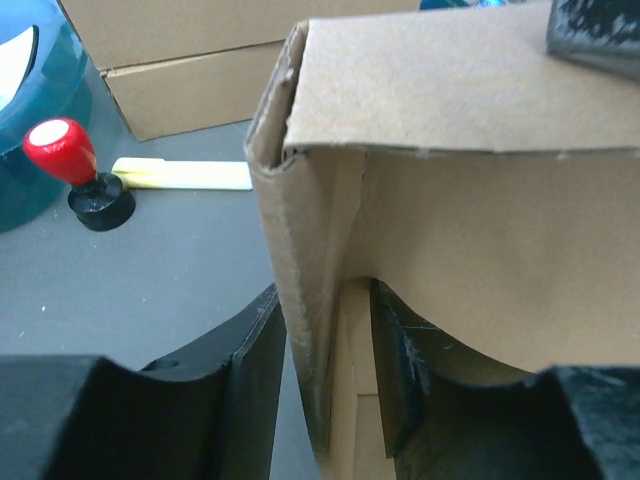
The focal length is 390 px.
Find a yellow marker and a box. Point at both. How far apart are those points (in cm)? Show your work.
Yellow marker: pixel (136, 172), depth ≈ 29.9 cm
Box: pixel (165, 55), depth ≈ 29.7 cm
Offset across the image ≈ 9.2 cm
Depth offset = 29.9 - 29.7 = 0.2 cm
Straight-line distance = √(offset across the image² + depth offset²) = √(9.2² + 0.2²) = 9.2 cm
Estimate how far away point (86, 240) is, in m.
0.284
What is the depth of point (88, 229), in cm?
28.9
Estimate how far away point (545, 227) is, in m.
0.135
